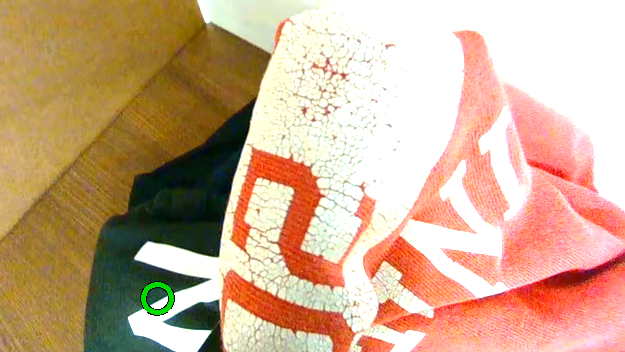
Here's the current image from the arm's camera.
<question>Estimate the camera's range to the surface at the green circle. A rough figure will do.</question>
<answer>0.21 metres</answer>
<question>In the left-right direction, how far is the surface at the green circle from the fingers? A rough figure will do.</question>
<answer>0.07 metres left</answer>
